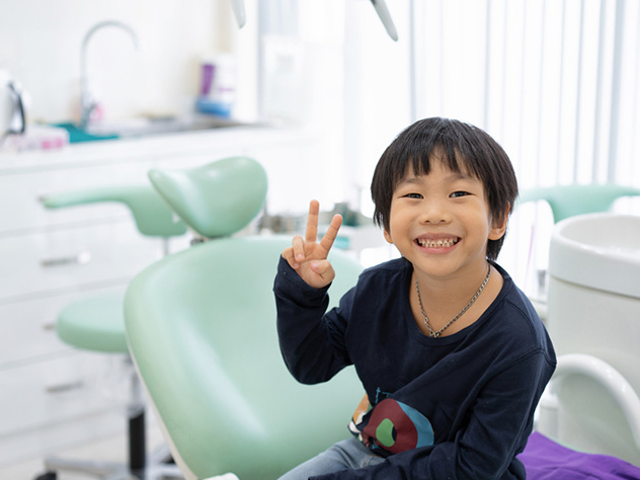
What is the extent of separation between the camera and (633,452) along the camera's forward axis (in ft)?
4.46

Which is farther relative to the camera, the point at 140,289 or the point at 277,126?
the point at 277,126

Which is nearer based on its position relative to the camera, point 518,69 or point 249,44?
point 518,69

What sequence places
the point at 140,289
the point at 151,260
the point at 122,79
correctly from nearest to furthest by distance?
the point at 140,289, the point at 151,260, the point at 122,79

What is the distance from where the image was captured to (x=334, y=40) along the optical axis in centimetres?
322

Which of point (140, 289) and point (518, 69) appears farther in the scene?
point (518, 69)

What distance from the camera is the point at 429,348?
117 centimetres

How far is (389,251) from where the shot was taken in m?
2.92

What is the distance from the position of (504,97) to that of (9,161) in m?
1.55

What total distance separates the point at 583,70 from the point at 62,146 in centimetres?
166

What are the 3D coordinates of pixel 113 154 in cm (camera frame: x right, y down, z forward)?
(-69, -29, 271)

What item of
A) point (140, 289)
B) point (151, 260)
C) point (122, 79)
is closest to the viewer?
point (140, 289)

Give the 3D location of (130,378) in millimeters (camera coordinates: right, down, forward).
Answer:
(-556, 405, 2369)

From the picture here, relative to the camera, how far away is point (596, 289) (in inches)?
53.0

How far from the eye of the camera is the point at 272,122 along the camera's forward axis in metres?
3.29

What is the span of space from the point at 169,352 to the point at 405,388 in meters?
0.44

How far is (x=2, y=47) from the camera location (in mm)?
3096

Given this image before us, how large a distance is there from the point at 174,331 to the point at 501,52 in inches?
61.2

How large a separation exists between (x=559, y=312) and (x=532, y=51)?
1.23 m

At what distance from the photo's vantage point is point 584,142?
2347 mm

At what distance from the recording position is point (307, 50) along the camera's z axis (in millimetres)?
3119

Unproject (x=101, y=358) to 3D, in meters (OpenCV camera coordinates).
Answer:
(-0.73, 0.40, 2.70)

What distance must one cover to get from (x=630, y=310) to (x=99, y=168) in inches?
74.0
